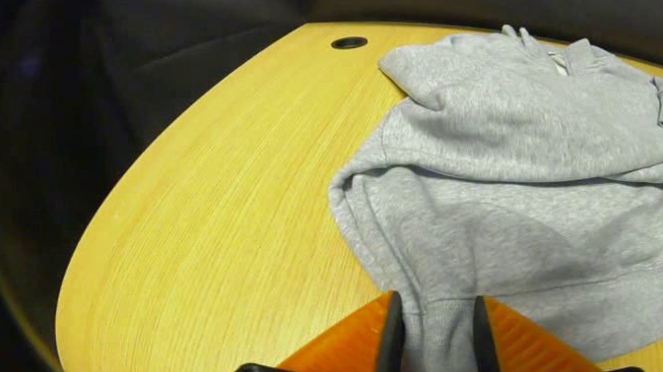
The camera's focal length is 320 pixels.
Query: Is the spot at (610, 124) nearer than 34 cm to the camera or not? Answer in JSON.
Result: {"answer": true}
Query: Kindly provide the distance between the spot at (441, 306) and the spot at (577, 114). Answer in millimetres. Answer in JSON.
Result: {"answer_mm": 173}
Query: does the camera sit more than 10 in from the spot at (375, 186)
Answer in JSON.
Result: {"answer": false}
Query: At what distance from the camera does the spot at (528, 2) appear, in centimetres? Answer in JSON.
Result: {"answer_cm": 34}
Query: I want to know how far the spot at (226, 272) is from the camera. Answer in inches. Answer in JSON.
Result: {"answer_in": 7}
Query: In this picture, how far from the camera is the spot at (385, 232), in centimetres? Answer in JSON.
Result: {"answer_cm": 17}
